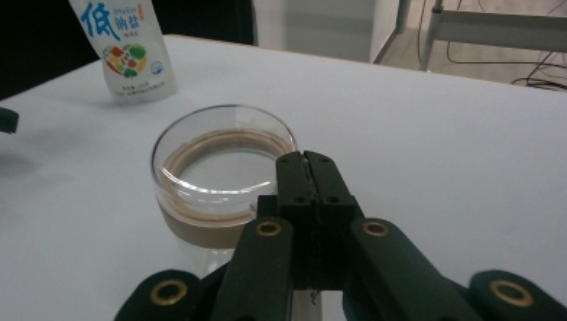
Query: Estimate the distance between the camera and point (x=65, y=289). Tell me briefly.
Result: Somewhere near 0.221 m.
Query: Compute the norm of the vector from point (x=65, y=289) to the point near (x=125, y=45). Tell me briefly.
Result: approx 0.282 m
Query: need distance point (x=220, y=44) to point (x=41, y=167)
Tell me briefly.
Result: The distance is about 0.375 m.
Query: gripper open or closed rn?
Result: It looks closed, with the fingertips together.
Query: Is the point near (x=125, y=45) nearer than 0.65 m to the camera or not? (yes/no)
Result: Yes
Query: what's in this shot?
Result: A black gripper is over a white table in front of a round clear container with a tan band, with a white and blue pouch with Chinese text standing behind it and some cables on the floor in the background.
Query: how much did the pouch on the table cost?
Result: I can't tell what it cost from the photo.
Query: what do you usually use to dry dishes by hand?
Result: A dish towel.
